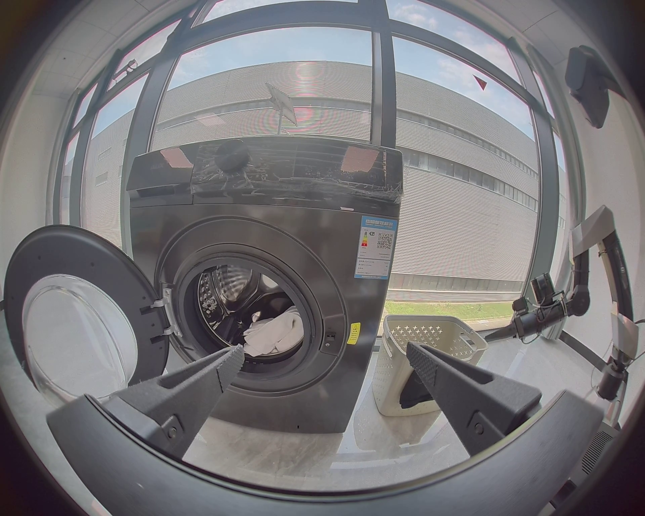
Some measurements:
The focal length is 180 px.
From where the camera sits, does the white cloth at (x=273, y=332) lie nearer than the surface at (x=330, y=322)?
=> no
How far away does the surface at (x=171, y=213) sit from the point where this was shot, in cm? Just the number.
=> 27.9
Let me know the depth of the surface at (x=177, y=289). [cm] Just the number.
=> 32.5
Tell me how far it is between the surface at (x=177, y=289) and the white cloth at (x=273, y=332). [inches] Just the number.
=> 11.1
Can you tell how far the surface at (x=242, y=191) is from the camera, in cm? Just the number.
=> 27.5
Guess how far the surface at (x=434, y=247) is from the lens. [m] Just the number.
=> 0.834
